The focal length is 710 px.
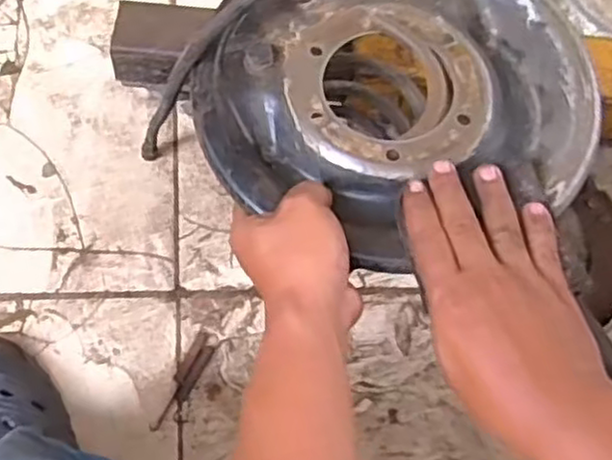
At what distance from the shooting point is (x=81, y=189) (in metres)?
0.77

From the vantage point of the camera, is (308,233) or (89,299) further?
(89,299)

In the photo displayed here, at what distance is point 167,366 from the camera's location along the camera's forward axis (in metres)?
0.73

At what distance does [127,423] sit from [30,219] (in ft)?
0.79

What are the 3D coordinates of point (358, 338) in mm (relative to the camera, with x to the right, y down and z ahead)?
(48, 110, 775)

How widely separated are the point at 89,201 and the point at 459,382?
49.4cm

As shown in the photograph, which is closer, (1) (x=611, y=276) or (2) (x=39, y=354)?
(2) (x=39, y=354)

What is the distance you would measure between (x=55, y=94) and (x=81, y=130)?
58 mm

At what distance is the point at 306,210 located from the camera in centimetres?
43.5

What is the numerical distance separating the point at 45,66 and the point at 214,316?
36.2cm

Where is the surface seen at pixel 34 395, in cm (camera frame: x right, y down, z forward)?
(-25.8, 15.7, 65.7)

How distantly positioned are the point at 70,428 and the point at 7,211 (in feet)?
0.80

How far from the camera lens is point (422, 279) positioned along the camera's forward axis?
44.7 centimetres

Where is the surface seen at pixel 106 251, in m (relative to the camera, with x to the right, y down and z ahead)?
(-0.220, 0.023, 0.761)

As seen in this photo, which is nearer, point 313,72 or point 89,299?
point 313,72

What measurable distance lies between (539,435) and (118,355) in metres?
0.47

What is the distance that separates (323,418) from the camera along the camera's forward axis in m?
0.37

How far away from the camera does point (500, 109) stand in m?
0.52

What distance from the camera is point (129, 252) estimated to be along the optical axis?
76.3cm

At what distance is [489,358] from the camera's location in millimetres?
403

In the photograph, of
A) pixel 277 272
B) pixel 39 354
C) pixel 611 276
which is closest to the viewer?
pixel 277 272

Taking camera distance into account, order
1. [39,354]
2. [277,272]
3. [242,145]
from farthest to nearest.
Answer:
1. [39,354]
2. [242,145]
3. [277,272]

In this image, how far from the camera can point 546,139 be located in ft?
1.70
